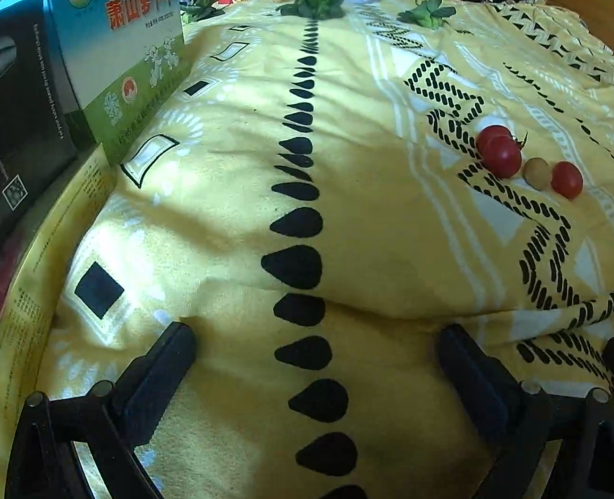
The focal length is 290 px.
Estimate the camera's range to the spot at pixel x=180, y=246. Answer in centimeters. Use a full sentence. Measured from the camera, the spot at pixel x=180, y=246 is 9.9 centimeters away.
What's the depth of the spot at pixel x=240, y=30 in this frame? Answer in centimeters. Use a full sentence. The estimated depth of the spot at pixel x=240, y=30 from the camera is 29.0 centimeters.
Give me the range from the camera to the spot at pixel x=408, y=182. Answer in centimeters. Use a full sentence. Measured from the camera, the spot at pixel x=408, y=182 is 13.8 centimeters away.
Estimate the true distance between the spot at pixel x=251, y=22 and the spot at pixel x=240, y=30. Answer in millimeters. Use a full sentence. In the real scene, the spot at pixel x=251, y=22 and the spot at pixel x=240, y=30 are separated by 124 millimeters, point to point.
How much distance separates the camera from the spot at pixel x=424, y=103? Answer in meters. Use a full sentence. Measured from the camera, the spot at pixel x=424, y=103 is 0.203 meters away.
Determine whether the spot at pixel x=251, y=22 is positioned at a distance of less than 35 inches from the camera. Yep.
